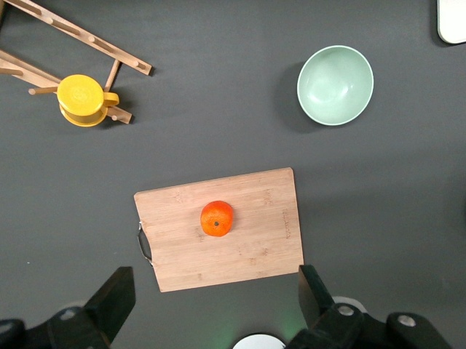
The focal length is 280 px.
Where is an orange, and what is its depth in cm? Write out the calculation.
Location: (217, 212)
Opposite edges: (214, 236), (218, 200)
Span in pixels = √((218 − 214)² + (236 − 200)²) = 36 px
Real span ≈ 7.1 cm
Distance from the camera = focal length × real span / span in pixels = 280 × 7.1 / 36 = 55.2 cm
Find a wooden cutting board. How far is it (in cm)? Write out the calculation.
Location: (261, 246)
Opposite edges: (148, 242), (298, 219)
Span in pixels = √((298 − 148)² + (242 − 219)²) = 152 px
Real span ≈ 32.5 cm
Distance from the camera = focal length × real span / span in pixels = 280 × 32.5 / 152 = 59.9 cm
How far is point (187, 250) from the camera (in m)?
0.61
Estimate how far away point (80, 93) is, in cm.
43.9
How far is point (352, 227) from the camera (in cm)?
61.8
